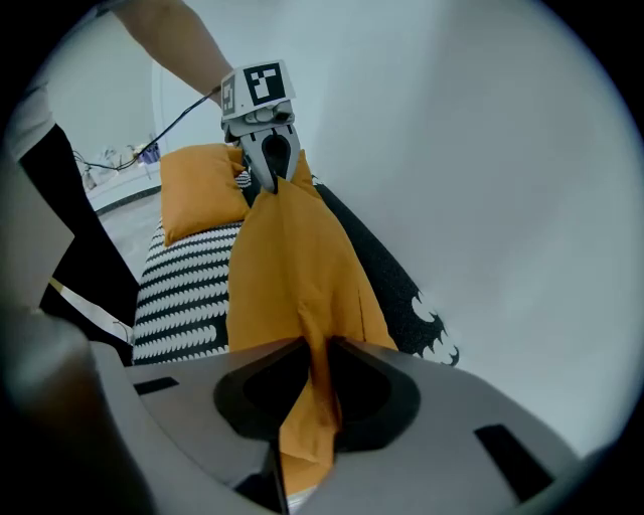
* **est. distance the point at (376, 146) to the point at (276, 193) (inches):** 8
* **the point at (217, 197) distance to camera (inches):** 23
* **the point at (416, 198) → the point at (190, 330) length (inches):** 23
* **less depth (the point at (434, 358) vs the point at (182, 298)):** point at (434, 358)
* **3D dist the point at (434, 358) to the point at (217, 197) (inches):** 34
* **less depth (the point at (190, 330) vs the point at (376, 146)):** point at (376, 146)
